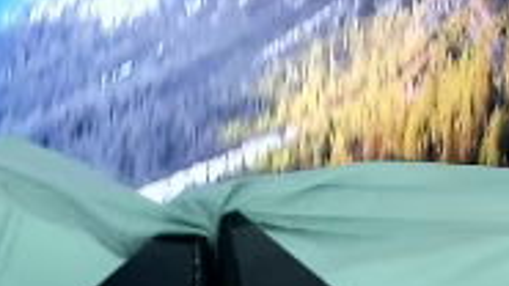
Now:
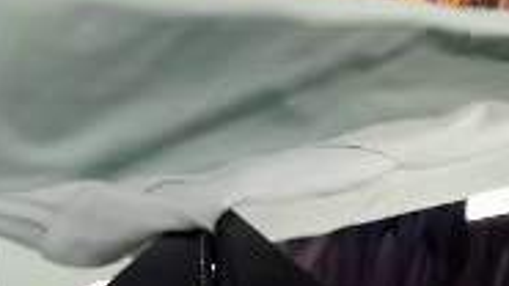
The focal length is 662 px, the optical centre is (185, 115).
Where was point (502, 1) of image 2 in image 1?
out of view
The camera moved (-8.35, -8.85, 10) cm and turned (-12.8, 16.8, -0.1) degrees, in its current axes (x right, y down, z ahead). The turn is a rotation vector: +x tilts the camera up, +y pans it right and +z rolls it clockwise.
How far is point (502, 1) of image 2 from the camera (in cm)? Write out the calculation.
Match in image 1: out of view, so can't triangulate
Estimated depth ≈ 50.8 cm
